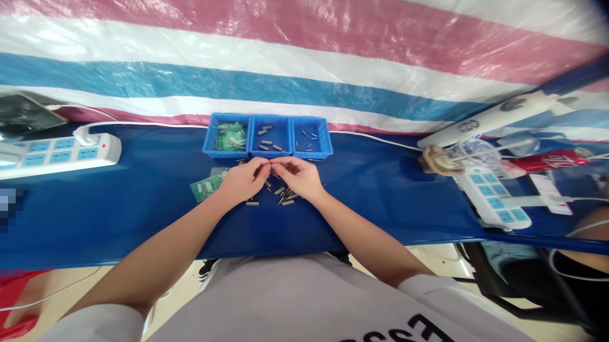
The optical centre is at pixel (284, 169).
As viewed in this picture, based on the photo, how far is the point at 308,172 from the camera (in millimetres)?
284

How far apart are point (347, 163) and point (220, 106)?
0.553 metres

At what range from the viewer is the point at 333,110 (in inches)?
15.39

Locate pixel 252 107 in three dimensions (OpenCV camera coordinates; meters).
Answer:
(-0.078, -0.201, 0.366)

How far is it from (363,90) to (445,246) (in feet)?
5.320

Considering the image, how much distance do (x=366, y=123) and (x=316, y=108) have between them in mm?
164

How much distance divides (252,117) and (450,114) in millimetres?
511

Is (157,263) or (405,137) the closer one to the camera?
(157,263)

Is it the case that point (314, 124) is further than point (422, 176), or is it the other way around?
point (422, 176)

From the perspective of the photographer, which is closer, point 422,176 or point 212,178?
point 212,178

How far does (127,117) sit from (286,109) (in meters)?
0.407

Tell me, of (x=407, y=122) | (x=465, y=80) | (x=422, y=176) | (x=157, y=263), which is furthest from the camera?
(x=422, y=176)

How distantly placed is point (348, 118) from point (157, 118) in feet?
1.608

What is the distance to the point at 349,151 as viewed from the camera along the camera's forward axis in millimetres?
637

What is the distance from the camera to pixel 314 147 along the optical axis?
425mm

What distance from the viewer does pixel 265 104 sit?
0.363 m

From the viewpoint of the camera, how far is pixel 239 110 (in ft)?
1.210

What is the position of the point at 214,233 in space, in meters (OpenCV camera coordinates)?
(-0.147, 0.180, 0.317)

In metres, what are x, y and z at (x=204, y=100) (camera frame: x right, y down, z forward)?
(-0.179, -0.204, 0.334)

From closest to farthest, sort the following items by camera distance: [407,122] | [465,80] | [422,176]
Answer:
1. [465,80]
2. [407,122]
3. [422,176]

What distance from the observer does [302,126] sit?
42.3 centimetres

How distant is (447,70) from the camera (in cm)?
27.0

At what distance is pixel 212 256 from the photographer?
1.038 feet
